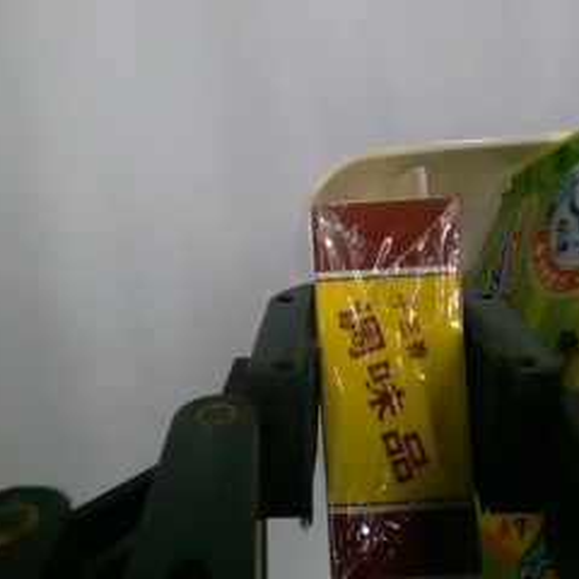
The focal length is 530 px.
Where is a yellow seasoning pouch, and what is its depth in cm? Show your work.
Pixel: (384, 242)
Opposite edges: (321, 394), (463, 385)
Size in pixels = √((463 − 321)² + (394 − 385)²) = 142 px
Actual size ≈ 2.3 cm
Distance from the camera = focal length × actual size ÷ size in pixels = 530 × 2.3 ÷ 142 = 8.6 cm
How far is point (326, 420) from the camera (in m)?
0.086
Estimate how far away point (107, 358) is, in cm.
20.9
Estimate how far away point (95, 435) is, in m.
0.210
